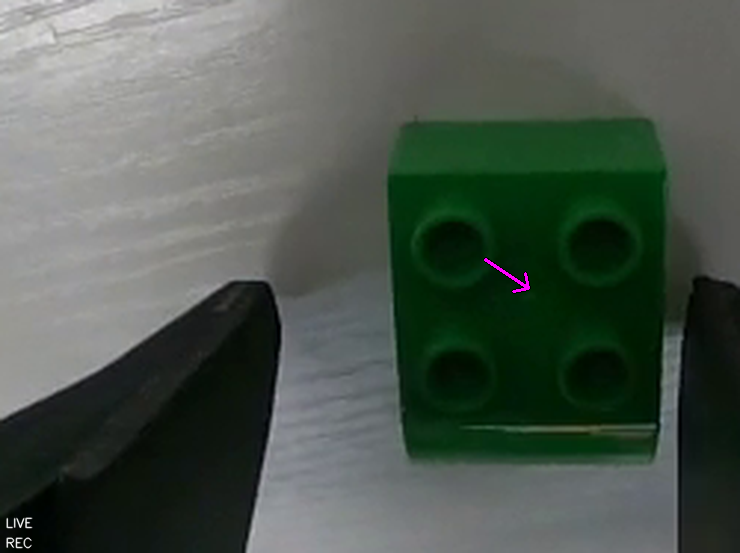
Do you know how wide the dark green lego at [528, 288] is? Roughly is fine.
about 3 cm

